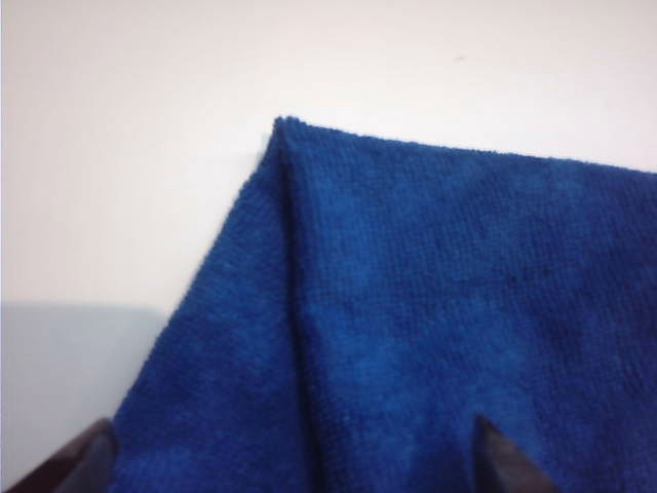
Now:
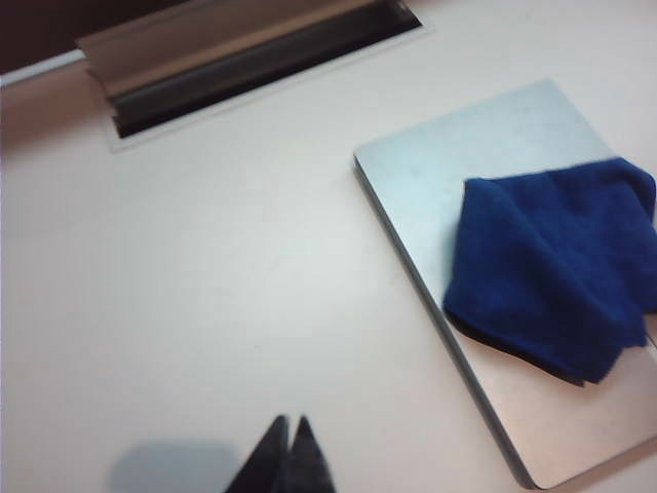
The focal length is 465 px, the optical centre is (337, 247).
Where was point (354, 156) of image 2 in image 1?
out of view
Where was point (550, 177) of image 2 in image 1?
out of view
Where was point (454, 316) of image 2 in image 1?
out of view
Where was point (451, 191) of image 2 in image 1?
out of view
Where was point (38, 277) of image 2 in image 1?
out of view
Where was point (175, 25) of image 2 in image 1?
out of view
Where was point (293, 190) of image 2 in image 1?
out of view
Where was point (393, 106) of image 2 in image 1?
out of view
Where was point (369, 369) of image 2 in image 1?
out of view
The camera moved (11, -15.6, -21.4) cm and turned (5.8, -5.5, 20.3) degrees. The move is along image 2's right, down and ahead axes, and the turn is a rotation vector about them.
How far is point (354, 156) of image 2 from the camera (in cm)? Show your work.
Same point in image 1: out of view, so can't triangulate
Depth by eye ~ 46.6 cm
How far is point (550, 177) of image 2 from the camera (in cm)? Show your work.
Same point in image 1: out of view, so can't triangulate
Depth by eye ~ 41.9 cm
